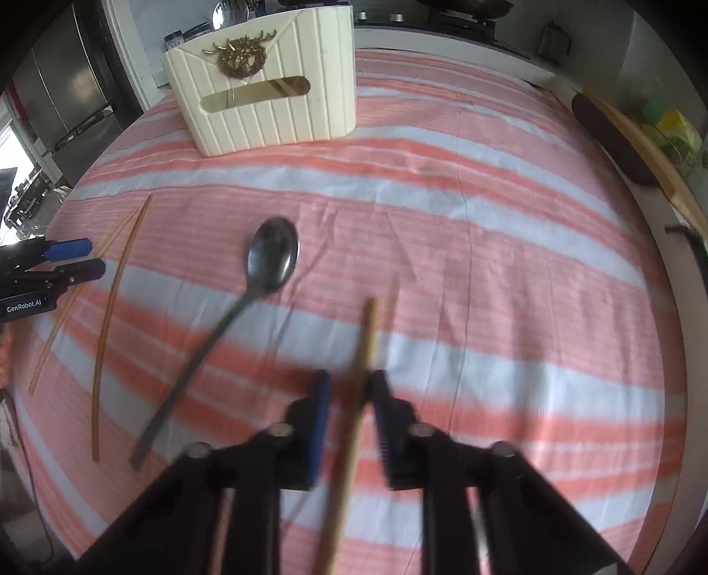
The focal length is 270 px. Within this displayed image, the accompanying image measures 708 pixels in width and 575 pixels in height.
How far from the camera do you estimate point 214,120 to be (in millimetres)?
175

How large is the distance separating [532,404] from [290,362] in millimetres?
127

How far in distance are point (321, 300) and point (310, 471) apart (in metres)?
0.091

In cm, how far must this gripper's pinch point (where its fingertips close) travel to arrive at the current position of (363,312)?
3.5

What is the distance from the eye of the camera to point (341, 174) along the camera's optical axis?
0.183 metres

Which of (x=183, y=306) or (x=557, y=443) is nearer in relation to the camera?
(x=557, y=443)

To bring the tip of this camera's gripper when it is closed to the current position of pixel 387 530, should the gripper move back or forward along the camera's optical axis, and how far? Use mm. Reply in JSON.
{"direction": "back", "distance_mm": 36}

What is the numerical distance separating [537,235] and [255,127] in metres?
0.240

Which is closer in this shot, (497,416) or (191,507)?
(191,507)

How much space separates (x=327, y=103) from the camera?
0.566 ft

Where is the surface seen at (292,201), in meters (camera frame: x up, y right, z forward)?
(0.071, -0.039, 0.174)

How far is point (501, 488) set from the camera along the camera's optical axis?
0.165 ft

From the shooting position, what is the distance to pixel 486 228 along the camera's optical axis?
0.158 m

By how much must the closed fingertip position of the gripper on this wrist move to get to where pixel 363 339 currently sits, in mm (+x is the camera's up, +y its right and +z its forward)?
(20, 6, 4)

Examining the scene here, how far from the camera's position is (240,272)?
6.02 inches

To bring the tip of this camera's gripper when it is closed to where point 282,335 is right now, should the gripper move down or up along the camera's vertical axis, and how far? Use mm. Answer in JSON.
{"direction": "up", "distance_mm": 21}

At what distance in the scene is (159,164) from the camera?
220mm

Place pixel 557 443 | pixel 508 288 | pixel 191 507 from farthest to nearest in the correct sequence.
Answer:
pixel 508 288, pixel 557 443, pixel 191 507

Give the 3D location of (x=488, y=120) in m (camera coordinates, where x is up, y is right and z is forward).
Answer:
(0.205, 0.154, 0.219)

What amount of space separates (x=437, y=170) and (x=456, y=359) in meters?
0.142

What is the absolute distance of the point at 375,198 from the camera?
0.564 feet

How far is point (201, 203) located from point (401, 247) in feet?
0.517

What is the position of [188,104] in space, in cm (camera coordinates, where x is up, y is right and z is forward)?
(17.2, -13.7, 15.4)

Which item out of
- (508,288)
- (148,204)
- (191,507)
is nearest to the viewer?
(191,507)

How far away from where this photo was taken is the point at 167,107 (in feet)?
1.035
